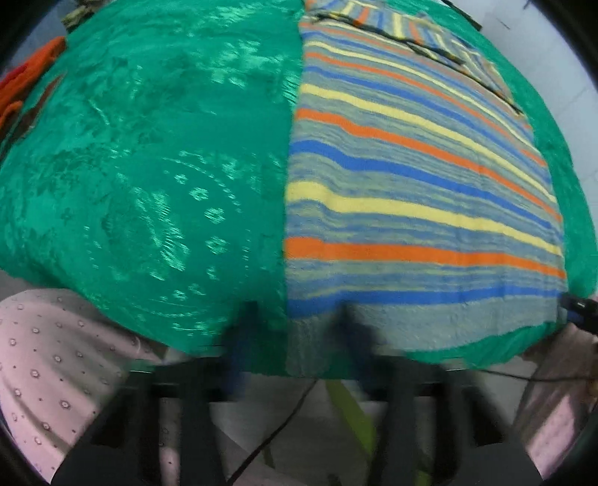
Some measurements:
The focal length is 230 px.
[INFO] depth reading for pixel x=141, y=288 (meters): 0.099
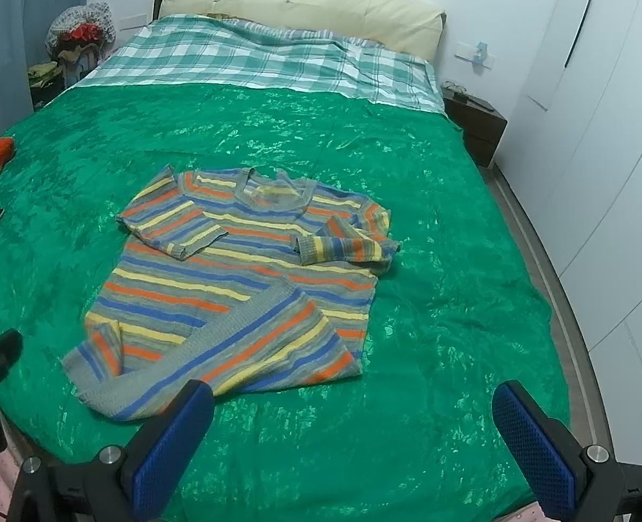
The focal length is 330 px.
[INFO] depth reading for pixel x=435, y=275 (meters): 0.470
